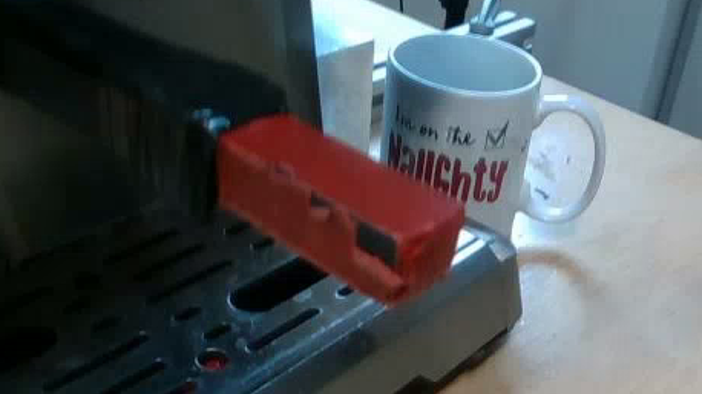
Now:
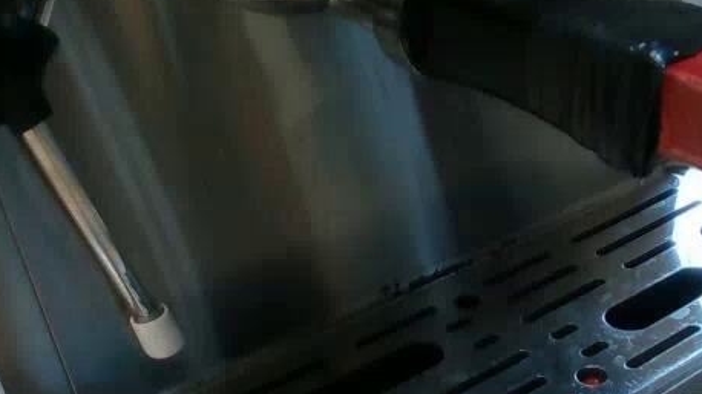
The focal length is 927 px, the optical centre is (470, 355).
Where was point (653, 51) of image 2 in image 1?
[206, 120]
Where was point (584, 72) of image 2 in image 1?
[149, 126]
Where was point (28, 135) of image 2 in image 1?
out of view
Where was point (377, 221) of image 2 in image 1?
out of view
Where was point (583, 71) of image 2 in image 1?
[147, 125]
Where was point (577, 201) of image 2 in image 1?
hidden
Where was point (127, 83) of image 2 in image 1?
out of view
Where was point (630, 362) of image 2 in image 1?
[251, 345]
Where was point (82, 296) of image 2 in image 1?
out of view
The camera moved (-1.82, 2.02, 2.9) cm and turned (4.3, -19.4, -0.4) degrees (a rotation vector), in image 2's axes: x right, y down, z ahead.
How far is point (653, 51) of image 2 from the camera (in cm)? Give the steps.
In image 1: (206, 120)
Lens distortion: small
Without the rotation = (206, 120) rotated by (-4.3, 19.4, 0.4) degrees = (530, 200)
Disparity in y = 200 − 51 = 149 px
Pixels from centre = 200 − 355 = -155 px
Depth = (focal length × move down − pixels from centre × move ahead) ÷ disparity = (927 × 2.02 − (-155) × 2.9) ÷ 149 = (1872.54 − (-449.5)) ÷ 149 = 2322.04 ÷ 149 = 15.6 cm
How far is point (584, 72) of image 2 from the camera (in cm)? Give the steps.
In image 1: (149, 126)
Lens distortion: small
Without the rotation = (149, 126) rotated by (-4.3, 19.4, 0.4) degrees = (478, 208)
Disparity in y = 208 − 72 = 136 px
Pixels from centre = 208 − 355 = -147 px
Depth = (focal length × move down − pixels from centre × move ahead) ÷ disparity = (927 × 2.02 − (-147) × 2.9) ÷ 136 = (1872.54 − (-426.3)) ÷ 136 = 2298.84 ÷ 136 = 16.9 cm
